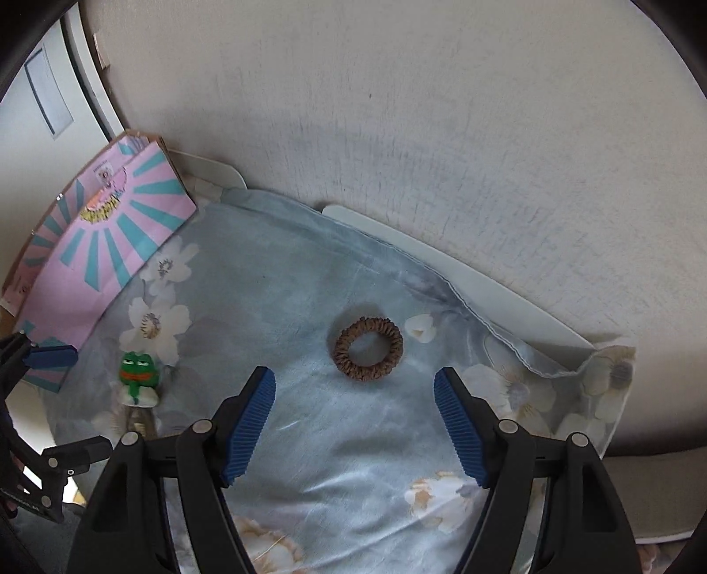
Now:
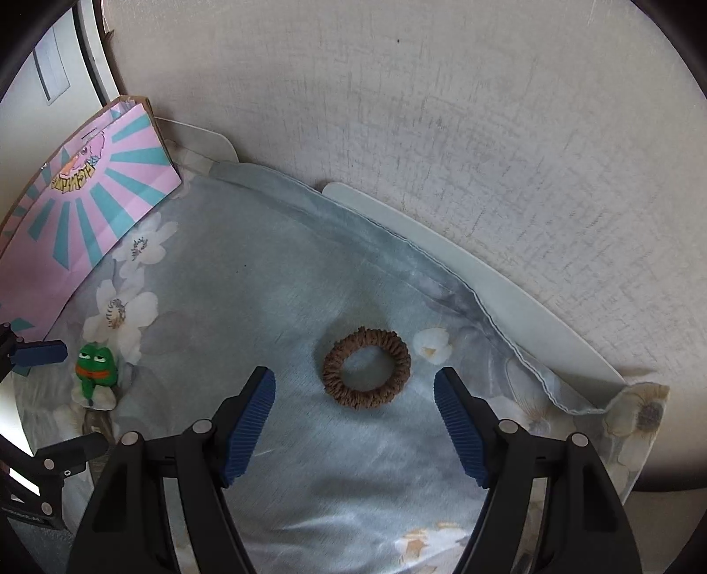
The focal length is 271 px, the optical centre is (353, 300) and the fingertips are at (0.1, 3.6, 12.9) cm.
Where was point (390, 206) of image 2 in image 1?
[377, 221]
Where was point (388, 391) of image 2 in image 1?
[386, 364]
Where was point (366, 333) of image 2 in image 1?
[366, 321]
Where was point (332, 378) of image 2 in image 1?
[342, 357]
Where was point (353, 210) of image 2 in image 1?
[348, 226]
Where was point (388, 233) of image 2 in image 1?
[377, 242]
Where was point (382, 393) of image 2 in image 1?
[382, 366]
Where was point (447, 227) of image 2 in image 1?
[423, 232]
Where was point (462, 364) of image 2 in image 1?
[445, 339]
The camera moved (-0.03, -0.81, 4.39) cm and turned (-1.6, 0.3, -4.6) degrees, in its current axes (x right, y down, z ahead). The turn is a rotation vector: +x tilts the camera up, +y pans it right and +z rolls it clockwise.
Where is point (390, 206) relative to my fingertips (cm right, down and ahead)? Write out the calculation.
In image 1: (377, 221)
Lens distortion: small
Corrected for the turn = (377, 221) rotated by (1.6, -0.3, 4.6) degrees = (382, 215)
Shift in y = 215 - 206 = 9 px, too small to triangulate
Estimated depth ≈ 16.8 cm
Right of the camera ≈ 2.4 cm
Down from the camera ≈ -6.1 cm
From the fingertips = (right, down, depth) - fingertips = (2.4, -6.1, 16.8) - (0.1, 3.6, 12.9) = (2.3, -9.7, 3.9) cm
If I closed now, would that point be between the fingertips? no
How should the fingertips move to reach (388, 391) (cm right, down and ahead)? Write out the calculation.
In image 1: (386, 364)
Lens distortion: small
Corrected for the turn = (386, 364) rotated by (1.6, -0.3, 4.6) degrees = (379, 358)
Shift in y = 358 - 391 = -33 px
Pixels from centre = 358 - 300 = 58 px
Depth = (focal length * move down - pixels from centre * move ahead) / shift = (271 * (-0.81) - 58 * 4.39) / (-33) = (-219.51 - 254.62) / (-33) = -474.13 / (-33) = 14.4 cm
Right of the camera ≈ 1.9 cm
Down from the camera ≈ 5.1 cm
From the fingertips = (right, down, depth) - fingertips = (1.9, 5.1, 14.4) - (0.1, 3.6, 12.9) = (1.8, 1.5, 1.5) cm
If I closed now, would that point be between the fingertips? maybe
